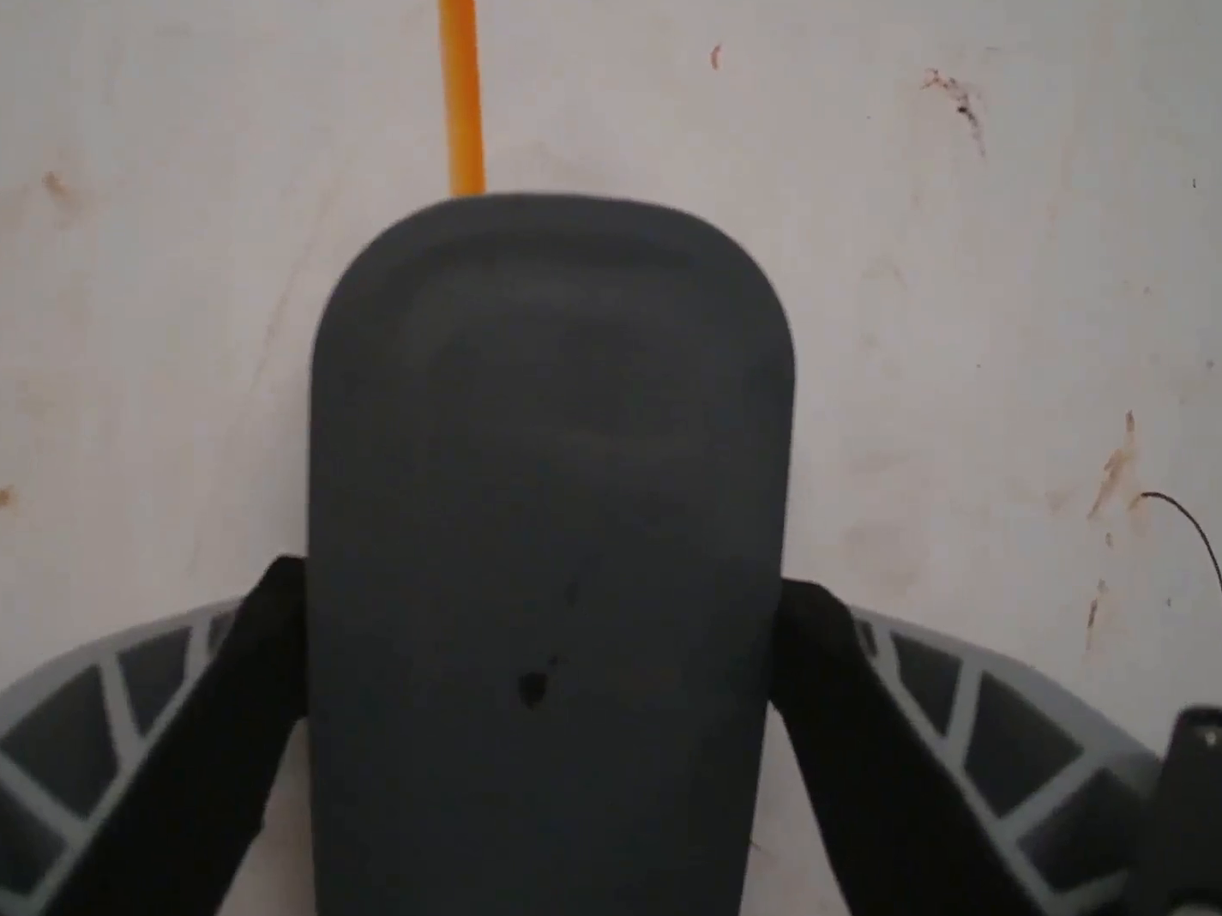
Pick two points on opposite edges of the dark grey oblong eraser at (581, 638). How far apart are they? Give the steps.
True size ≈ 5.4 cm
Edges: (308, 631), (768, 644)
Size in the image = sqrt((768 - 308)^2 + (644 - 631)^2) = 460 px
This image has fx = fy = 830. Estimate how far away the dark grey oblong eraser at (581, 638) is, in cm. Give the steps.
Distance = focal length * true size / size in the image = 830 * 5.4 / 460 = 9.7 cm
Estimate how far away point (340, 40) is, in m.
0.11
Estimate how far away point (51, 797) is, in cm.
6.3
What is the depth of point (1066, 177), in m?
0.13
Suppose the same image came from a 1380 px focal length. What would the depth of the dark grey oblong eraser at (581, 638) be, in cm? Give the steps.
Distance = focal length * true size / size in the image = 1380 * 5.4 / 460 = 16.2 cm
